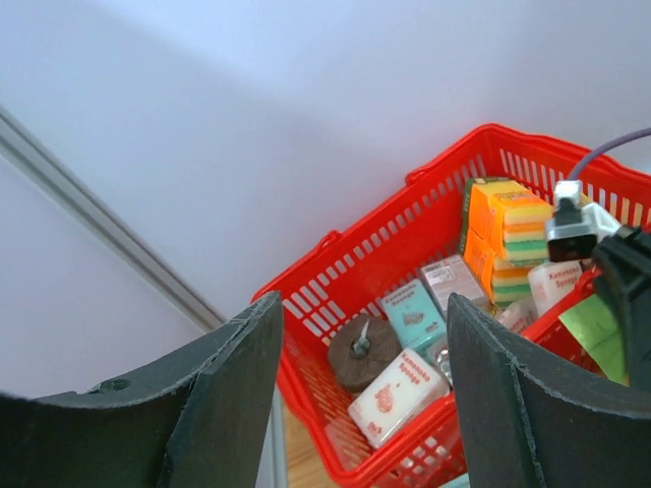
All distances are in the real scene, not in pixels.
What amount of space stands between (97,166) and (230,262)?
0.238 m

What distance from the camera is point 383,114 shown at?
62.6cm

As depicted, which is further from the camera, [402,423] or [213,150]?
[213,150]

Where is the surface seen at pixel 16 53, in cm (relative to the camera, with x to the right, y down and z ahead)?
(-35.1, -21.8, 53.6)

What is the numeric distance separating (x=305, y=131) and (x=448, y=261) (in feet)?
0.954

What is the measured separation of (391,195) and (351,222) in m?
0.078

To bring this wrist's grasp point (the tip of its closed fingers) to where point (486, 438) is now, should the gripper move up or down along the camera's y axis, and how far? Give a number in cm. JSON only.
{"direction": "down", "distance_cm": 2.5}

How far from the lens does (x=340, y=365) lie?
0.624 metres

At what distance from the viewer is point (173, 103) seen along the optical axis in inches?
23.01

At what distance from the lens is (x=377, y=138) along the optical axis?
25.44 inches

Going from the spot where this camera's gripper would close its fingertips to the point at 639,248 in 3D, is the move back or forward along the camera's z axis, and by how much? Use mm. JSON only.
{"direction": "forward", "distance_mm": 153}

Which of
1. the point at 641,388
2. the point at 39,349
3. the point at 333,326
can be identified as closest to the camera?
the point at 641,388

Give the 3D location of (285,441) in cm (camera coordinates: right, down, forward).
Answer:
(-6.7, 33.9, 75.6)

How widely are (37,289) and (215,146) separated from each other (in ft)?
0.893

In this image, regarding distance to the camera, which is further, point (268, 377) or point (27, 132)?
point (27, 132)

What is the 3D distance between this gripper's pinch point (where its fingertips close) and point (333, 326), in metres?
0.544

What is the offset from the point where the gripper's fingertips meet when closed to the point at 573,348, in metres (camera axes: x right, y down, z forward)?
(0.260, 0.096, 0.309)

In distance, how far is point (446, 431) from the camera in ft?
1.385

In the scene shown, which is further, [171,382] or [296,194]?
[296,194]

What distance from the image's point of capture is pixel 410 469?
43.1 centimetres

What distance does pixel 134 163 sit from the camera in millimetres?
623

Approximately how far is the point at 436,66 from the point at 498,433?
1.948ft

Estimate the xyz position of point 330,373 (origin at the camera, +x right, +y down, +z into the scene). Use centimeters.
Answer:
(0.8, 18.6, 63.2)

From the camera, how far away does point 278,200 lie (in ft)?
2.258

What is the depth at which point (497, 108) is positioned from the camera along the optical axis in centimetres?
63.9

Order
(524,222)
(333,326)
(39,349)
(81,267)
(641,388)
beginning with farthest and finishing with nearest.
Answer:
(333,326), (81,267), (524,222), (39,349), (641,388)

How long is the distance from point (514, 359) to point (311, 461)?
70.0cm
